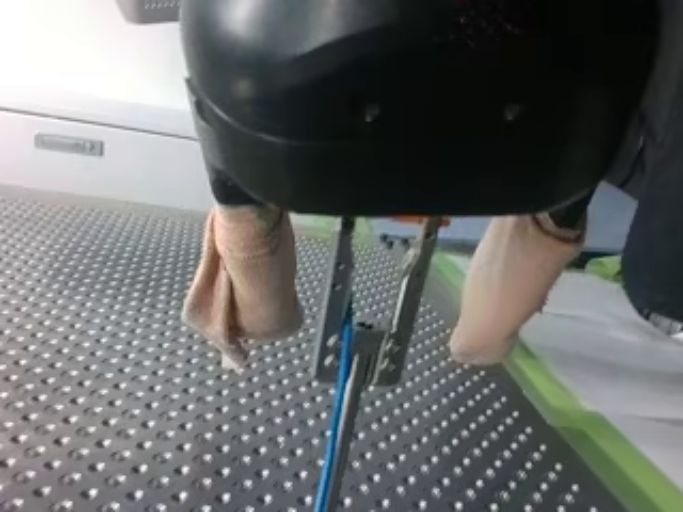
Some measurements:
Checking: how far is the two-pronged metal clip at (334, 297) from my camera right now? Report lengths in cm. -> It's 20 cm away.
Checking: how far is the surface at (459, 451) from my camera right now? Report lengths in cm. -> It's 39 cm away.
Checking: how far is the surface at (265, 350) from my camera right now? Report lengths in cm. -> It's 47 cm away.
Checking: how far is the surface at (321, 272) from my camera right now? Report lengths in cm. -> It's 68 cm away.
